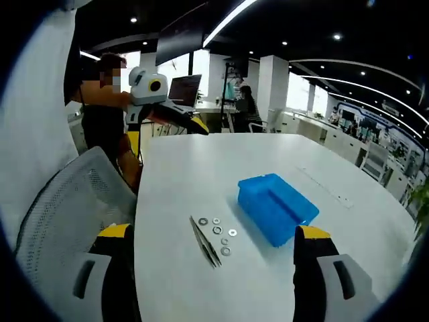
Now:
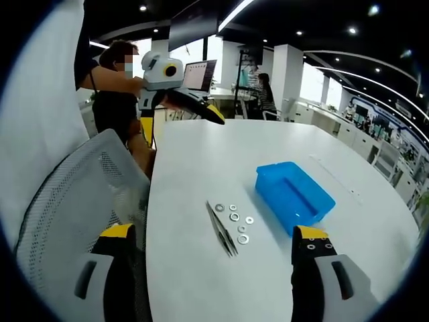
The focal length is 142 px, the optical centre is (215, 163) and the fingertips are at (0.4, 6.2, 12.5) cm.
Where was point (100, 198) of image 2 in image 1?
[89, 213]
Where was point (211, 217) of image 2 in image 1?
[195, 230]
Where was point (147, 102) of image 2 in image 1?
[134, 116]
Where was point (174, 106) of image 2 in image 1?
[161, 121]
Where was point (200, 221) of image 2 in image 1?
[184, 234]
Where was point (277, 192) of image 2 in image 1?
[260, 203]
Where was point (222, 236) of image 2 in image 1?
[205, 249]
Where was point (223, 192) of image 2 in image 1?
[207, 206]
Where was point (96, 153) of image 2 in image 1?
[85, 169]
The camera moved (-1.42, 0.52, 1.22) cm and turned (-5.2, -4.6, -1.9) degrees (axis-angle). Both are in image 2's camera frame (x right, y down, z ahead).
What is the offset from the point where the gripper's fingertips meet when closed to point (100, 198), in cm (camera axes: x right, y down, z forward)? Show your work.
Same point in image 1: (89, 213)
Lens distortion: too large to triangulate
Depth ≈ 17.8 cm
Right of the camera ≈ -19.7 cm
Down from the camera ≈ 5.9 cm
Offset = (right, down, depth) - fingertips = (-19.7, 5.9, 17.8) - (0.4, 6.2, 12.5) = (-20.1, -0.3, 5.3) cm
Between the fingers? no
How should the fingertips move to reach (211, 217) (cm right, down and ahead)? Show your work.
Same point in image 1: (195, 230)
Lens distortion: small
With the camera's turn undone = (195, 230) rotated by (5.2, 4.6, 1.9) degrees = (205, 214)
Parallax in x = 205 - 211 = -6 px, too small to triangulate
Depth ≈ 24.8 cm
Right of the camera ≈ -0.7 cm
Down from the camera ≈ 9.8 cm
Offset = (right, down, depth) - fingertips = (-0.7, 9.8, 24.8) - (0.4, 6.2, 12.5) = (-1.1, 3.6, 12.3) cm
Between the fingers? no
